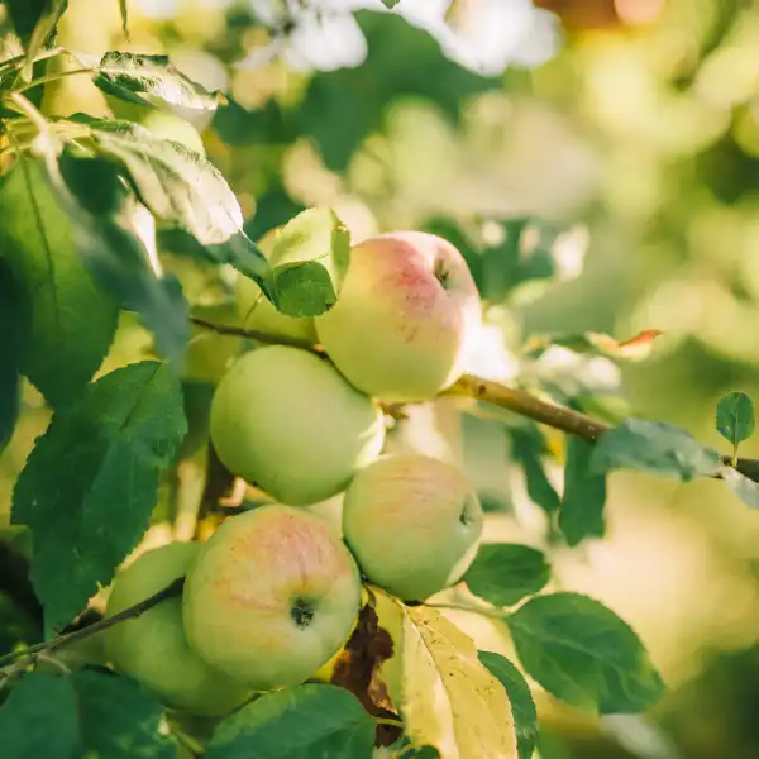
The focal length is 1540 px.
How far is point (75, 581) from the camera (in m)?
0.534
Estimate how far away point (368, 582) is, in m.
0.593
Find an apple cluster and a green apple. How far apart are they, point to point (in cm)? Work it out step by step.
Apple cluster: at (304, 463), depth ≈ 59.9 cm
Green apple: at (271, 597), depth ≈ 55.0 cm
Gap across the image ≈ 4.6 cm
Depth gap = 59.9 - 55.0 = 4.9 cm
Distance = √(gap across the image² + depth gap²) = √(4.6² + 4.9²) = 6.7 cm
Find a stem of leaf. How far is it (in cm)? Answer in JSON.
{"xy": [473, 610], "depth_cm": 61.5}
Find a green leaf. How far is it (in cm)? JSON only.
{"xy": [98, 482], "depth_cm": 53.7}
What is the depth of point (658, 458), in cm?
50.2
